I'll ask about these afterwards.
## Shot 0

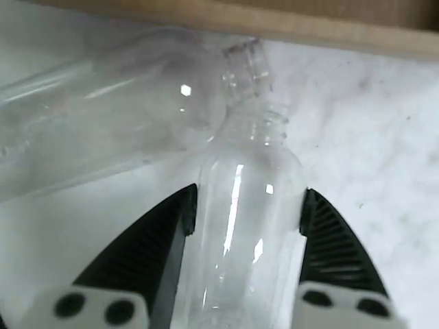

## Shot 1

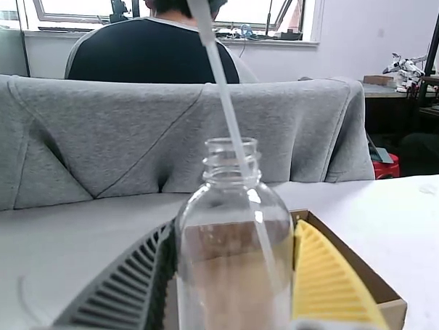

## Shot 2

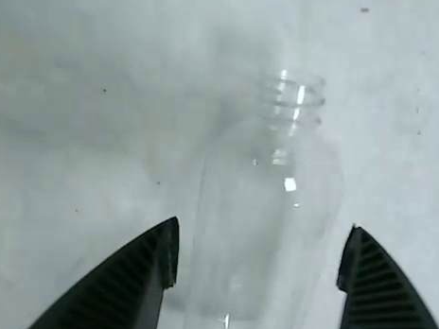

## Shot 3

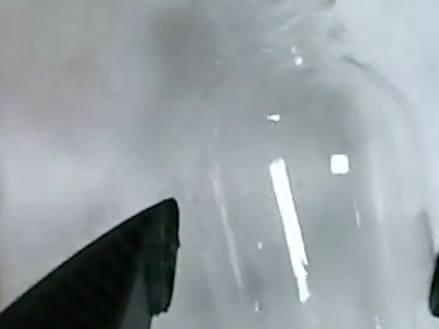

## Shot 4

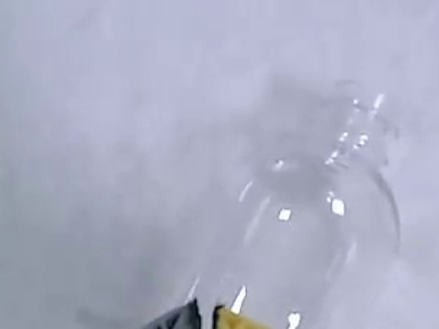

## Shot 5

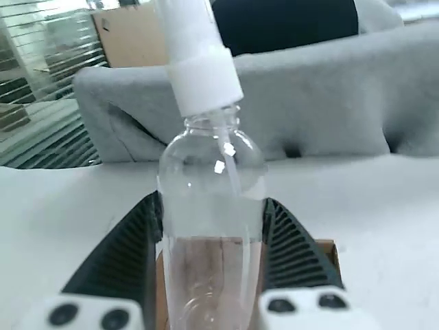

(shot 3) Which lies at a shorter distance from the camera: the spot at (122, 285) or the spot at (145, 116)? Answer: Closer: the spot at (122, 285)
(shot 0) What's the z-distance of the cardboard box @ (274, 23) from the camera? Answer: Around 0.106 meters.
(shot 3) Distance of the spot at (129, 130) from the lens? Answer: 0.145 meters, roughly.
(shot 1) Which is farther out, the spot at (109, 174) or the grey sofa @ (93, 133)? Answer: The spot at (109, 174) is deeper.
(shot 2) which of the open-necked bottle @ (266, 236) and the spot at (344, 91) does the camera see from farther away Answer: The open-necked bottle @ (266, 236) sits farther back.
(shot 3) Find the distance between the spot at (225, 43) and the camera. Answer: Around 0.137 meters.
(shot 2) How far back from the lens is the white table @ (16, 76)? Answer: It's about 0.143 meters away.
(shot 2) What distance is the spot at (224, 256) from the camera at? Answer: I'd say 0.167 meters.
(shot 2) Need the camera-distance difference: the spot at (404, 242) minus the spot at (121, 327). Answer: The spot at (404, 242) is 0.071 meters farther back.
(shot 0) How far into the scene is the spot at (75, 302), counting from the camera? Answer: Close to 0.073 meters.
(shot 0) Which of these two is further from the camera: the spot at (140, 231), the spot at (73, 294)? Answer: The spot at (140, 231) sits farther back.
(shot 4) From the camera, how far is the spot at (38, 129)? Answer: Looks like 0.188 meters.
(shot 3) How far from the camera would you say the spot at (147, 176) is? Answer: Roughly 0.148 meters.
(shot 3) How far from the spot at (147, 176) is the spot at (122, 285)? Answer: Looks like 0.038 meters.
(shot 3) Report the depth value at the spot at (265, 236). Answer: The spot at (265, 236) sits about 0.152 meters away.
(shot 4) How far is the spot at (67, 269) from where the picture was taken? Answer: Estimated at 0.175 meters.
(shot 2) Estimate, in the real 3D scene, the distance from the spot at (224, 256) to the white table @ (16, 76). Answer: That's roughly 0.099 meters.
